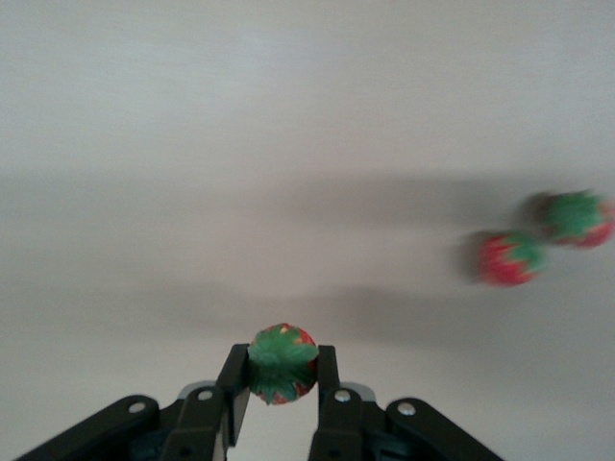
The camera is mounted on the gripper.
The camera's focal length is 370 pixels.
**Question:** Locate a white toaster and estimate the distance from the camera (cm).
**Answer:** I don't see a white toaster.

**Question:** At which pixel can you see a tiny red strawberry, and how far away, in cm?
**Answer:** x=282, y=363, 13.7 cm

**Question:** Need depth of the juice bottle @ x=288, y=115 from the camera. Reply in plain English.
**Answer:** This photo doesn't show any juice bottle.

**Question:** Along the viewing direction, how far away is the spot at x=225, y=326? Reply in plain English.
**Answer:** From the viewpoint of this photo, the spot at x=225, y=326 is 25.3 cm away.

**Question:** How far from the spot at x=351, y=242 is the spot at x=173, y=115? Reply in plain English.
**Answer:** Measured in 3D, the distance from the spot at x=173, y=115 to the spot at x=351, y=242 is 13.1 cm.

